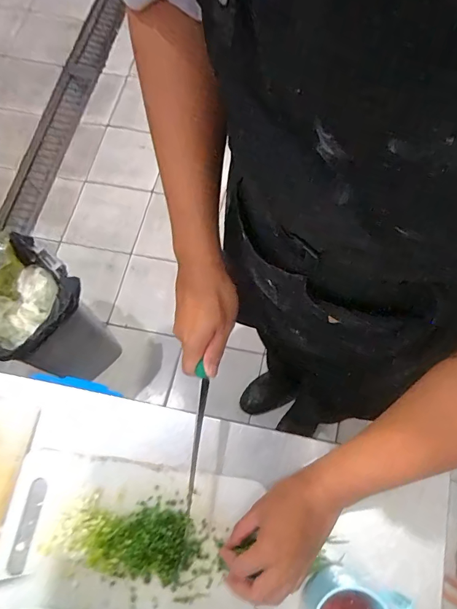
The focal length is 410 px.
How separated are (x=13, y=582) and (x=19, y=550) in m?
0.035

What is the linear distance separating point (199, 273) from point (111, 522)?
0.326 metres

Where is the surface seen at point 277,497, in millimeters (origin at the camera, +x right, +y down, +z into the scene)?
(56, 220, 428)

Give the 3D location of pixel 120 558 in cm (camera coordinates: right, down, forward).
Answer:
(-12.9, 31.2, 46.6)

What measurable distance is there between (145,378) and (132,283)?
1.260 ft

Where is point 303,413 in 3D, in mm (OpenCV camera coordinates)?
(250, 367, 1277)

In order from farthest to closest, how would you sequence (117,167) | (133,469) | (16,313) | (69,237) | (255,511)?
(117,167), (69,237), (16,313), (133,469), (255,511)

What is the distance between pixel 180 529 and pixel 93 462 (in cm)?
14.6

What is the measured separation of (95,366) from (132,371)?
0.145 meters

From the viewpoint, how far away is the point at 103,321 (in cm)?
155.6

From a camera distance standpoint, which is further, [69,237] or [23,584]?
[69,237]

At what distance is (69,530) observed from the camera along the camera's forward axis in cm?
48.8

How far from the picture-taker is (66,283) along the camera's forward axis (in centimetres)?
114.1

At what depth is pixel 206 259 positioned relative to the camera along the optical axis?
47.6cm

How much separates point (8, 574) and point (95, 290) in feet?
3.909

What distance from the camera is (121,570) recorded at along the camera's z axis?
1.520ft

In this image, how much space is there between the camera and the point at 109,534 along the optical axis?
0.478m

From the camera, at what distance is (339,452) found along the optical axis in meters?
0.409

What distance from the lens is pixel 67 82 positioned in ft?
7.153

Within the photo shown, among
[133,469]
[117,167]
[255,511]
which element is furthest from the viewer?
[117,167]

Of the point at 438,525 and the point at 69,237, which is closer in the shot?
the point at 438,525

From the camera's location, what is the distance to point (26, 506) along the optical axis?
509 millimetres

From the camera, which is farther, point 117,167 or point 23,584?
point 117,167
